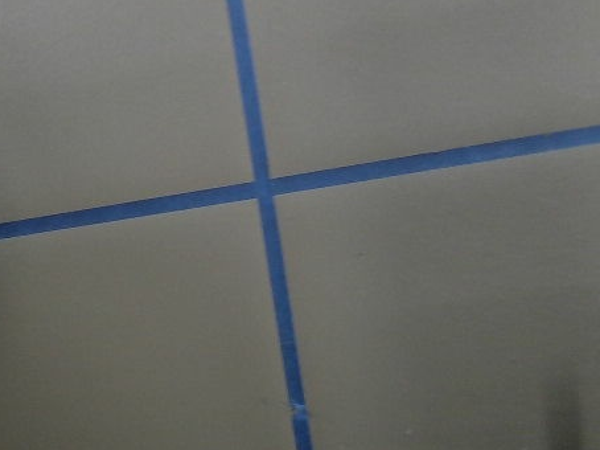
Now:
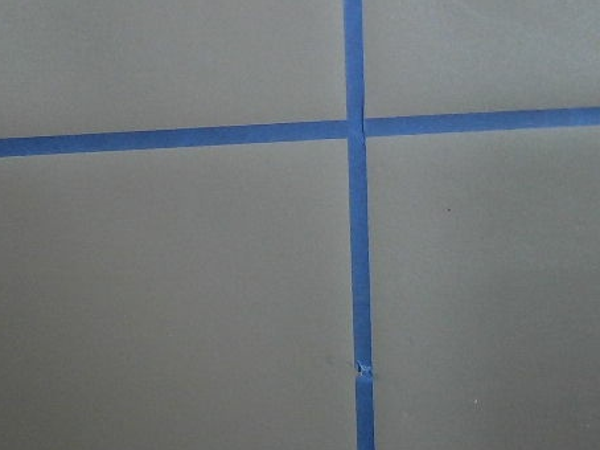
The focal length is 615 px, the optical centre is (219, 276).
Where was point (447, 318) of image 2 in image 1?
[370, 354]
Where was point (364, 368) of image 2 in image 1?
[298, 407]
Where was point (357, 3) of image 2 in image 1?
[252, 77]
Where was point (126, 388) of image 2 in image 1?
[87, 439]
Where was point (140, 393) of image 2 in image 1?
[100, 443]
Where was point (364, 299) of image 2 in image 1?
[290, 343]
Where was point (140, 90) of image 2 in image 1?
[72, 176]
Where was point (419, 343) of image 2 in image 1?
[346, 380]
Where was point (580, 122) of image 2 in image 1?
[476, 159]
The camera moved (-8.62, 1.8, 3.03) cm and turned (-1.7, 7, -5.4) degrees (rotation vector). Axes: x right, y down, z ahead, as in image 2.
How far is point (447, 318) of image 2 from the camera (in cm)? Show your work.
Match in image 1: (370, 354)
Lens distortion: small
Without the rotation = (370, 354) rotated by (1.7, -7, 5.4) degrees = (285, 344)
Disparity in x = 285 - 447 = -162 px
Pixels from centre = 285 - 219 = 66 px
Depth = (focal length * move right - pixels from centre * move ahead) / disparity = (615 * (-8.62) - 66 * 3.03) / (-162) = (-5301.3 - 199.98) / (-162) = -5501.28 / (-162) = 34.0 cm
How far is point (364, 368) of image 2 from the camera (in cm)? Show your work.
Match in image 1: (298, 407)
Lens distortion: small
Without the rotation = (298, 407) rotated by (1.7, -7, 5.4) degrees = (211, 390)
Disparity in x = 211 - 364 = -153 px
Pixels from centre = 211 - 219 = -8 px
Depth = (focal length * move right - pixels from centre * move ahead) / disparity = (615 * (-8.62) - (-8) * 3.03) / (-153) = (-5301.3 - (-24.24)) / (-153) = -5277.06 / (-153) = 34.5 cm
